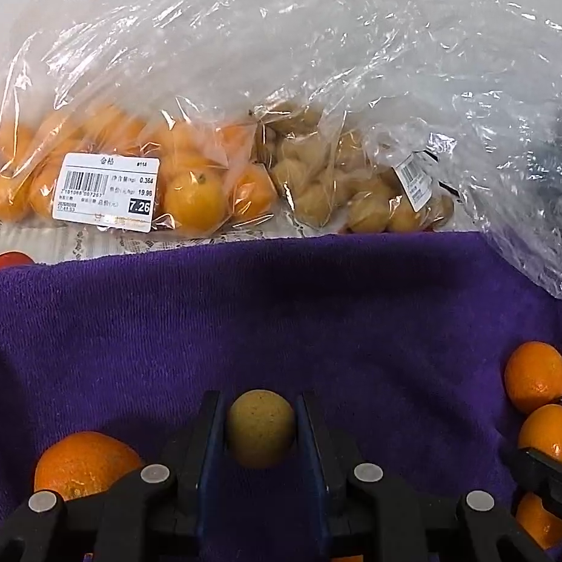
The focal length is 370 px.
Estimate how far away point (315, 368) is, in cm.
15.9
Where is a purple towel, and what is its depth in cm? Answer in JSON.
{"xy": [265, 311], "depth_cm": 16.1}
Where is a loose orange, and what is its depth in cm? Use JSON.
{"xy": [86, 463], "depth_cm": 9.4}
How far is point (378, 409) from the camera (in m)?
0.15
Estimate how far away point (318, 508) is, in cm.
7.5
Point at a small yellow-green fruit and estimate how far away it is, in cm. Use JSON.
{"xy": [258, 427], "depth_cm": 11.0}
